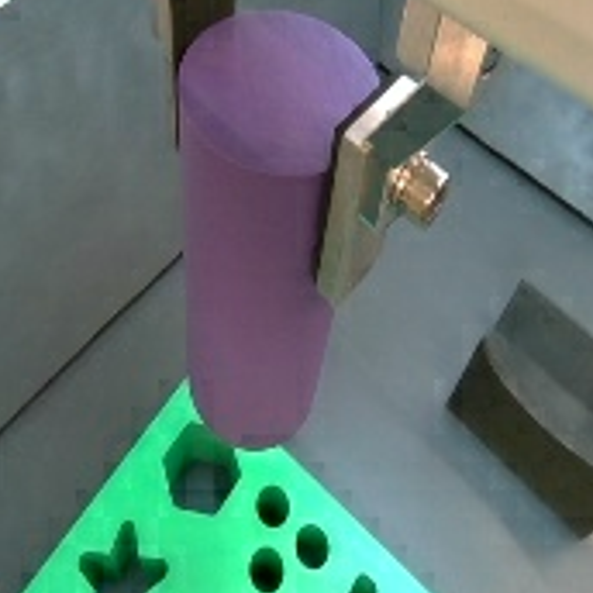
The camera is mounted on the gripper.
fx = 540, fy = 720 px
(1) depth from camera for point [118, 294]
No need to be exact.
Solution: 46 centimeters
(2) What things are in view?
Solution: Purple cylinder, gripper jaws, green board with holes, dark block
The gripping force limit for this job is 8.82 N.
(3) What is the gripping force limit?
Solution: 8.82 N
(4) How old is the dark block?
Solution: The photo can't show how old the dark block is.
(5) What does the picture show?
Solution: A gripper holds a purple cylinder above a green board with shaped holes, with a dark block with a curved face off to the right.
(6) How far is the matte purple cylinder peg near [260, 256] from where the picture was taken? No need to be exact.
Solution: 13 centimeters
